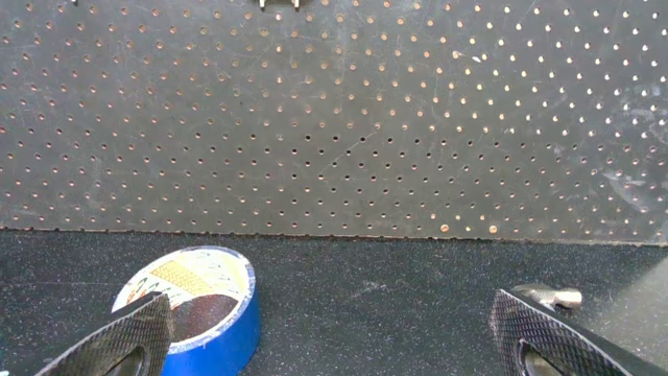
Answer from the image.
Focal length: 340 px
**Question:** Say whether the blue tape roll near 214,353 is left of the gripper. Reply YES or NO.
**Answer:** YES

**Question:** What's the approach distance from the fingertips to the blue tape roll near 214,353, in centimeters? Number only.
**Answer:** 5.9

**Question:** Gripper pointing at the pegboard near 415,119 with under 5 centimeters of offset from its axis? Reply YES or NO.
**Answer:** NO

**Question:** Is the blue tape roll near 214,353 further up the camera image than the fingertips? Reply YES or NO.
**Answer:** NO

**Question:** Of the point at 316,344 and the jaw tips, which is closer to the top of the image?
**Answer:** the jaw tips

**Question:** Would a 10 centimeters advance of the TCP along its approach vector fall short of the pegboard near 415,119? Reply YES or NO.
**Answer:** YES

